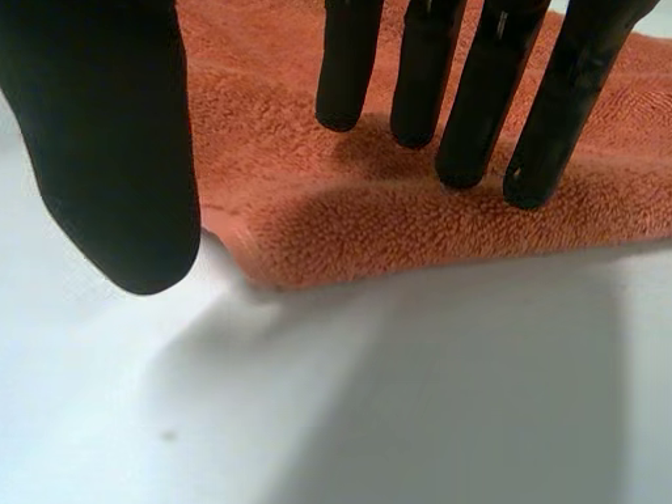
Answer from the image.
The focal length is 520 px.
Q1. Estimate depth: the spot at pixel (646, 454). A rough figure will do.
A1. Looks like 14 centimeters.

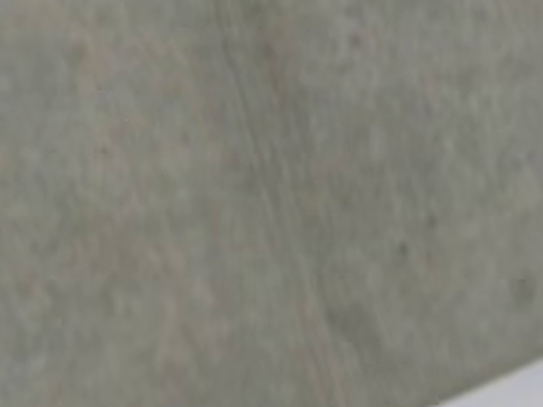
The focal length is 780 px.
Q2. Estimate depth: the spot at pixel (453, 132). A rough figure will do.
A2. Looks like 74 centimeters.

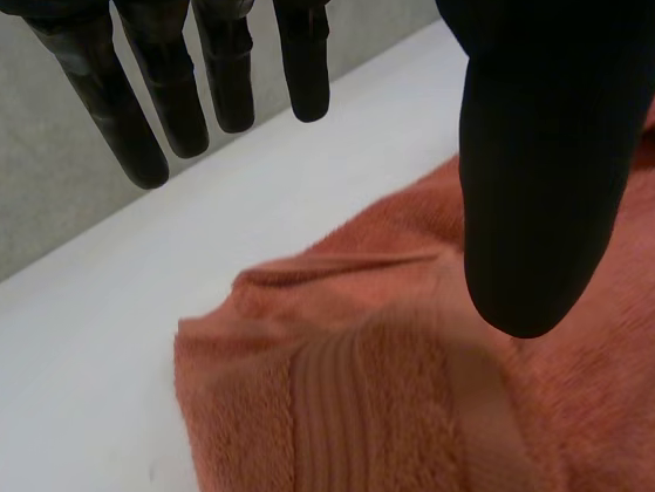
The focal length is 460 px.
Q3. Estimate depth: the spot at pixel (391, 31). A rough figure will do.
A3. Looks like 86 centimeters.

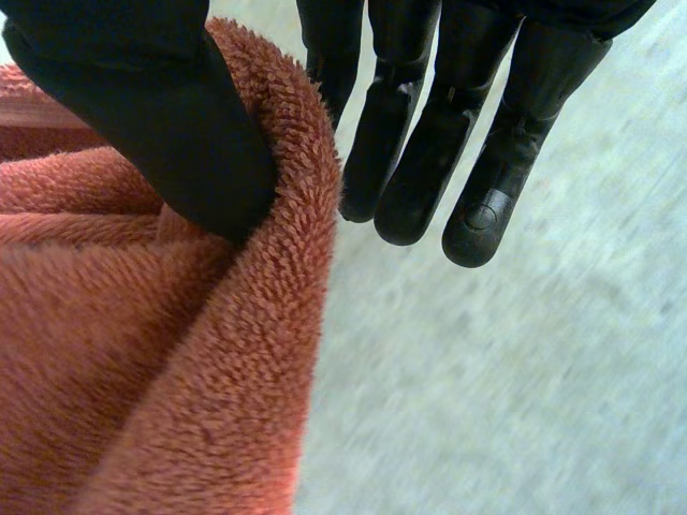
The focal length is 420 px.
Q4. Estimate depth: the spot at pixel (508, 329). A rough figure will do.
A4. Looks like 57 centimeters.

